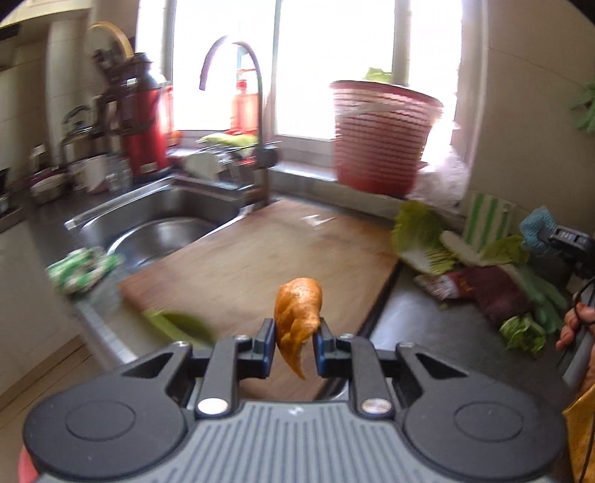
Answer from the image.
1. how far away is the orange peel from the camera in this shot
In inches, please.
About 4.9 inches
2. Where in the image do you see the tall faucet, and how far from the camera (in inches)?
x=260, y=117, 18.3 inches
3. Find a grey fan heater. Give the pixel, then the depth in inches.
I can't tell, because I don't see any grey fan heater.
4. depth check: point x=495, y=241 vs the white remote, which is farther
The camera can't see the white remote from here.
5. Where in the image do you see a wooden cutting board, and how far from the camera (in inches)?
x=260, y=253, 14.5 inches
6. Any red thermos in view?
Yes
